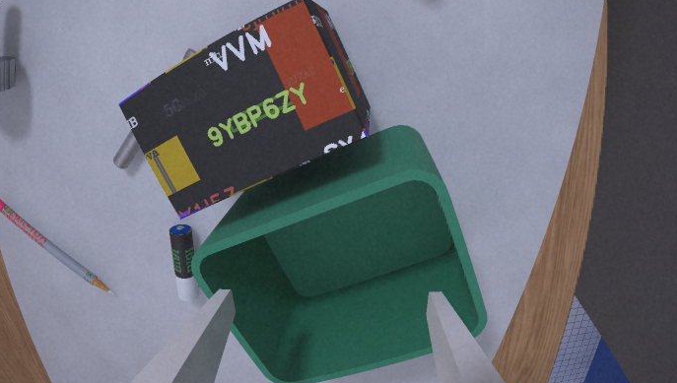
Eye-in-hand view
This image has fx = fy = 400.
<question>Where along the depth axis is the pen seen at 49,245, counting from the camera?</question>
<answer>0.247 m</answer>
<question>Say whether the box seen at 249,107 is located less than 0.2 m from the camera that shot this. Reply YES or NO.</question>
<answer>YES</answer>
